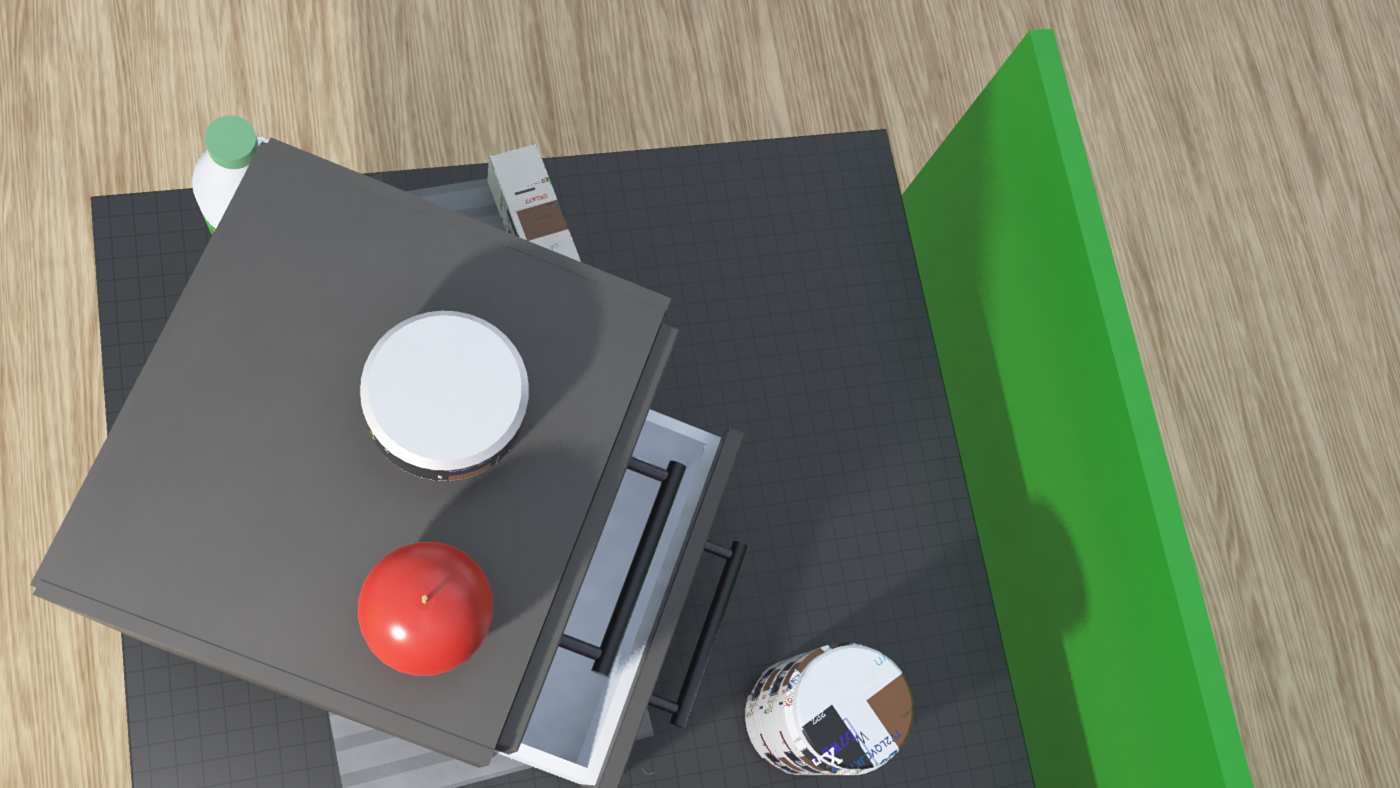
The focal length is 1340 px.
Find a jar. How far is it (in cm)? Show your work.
Position in the image: (830, 711)
Endpoints: (829, 644), (829, 774)
Size in pixels = 774 - 644 = 130 px
True size: about 8.2 cm
Depth = focal length * true size / size in pixels = 1340 * 8.2 / 130 = 84.5 cm
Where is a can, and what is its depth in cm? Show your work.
Position in the image: (444, 395)
Endpoints: (444, 311), (444, 480)
Size in pixels = 480 - 311 = 169 px
True size: about 8.8 cm
Depth = focal length * true size / size in pixels = 1340 * 8.8 / 169 = 69.8 cm
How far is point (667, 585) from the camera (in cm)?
88.5
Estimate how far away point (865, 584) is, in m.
1.024
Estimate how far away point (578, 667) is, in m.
0.960
